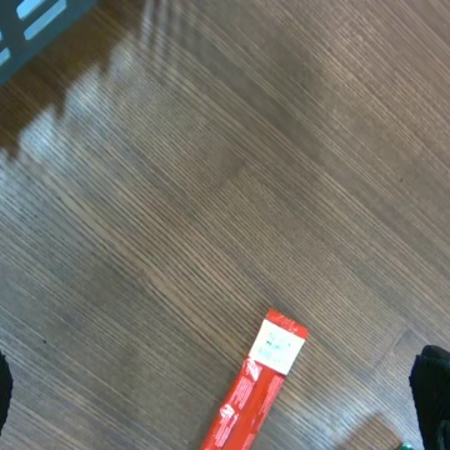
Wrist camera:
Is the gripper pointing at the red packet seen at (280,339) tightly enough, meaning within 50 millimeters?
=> no
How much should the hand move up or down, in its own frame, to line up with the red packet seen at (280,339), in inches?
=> down by 4.1 inches
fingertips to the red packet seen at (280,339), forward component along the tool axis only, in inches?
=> 5.0 inches
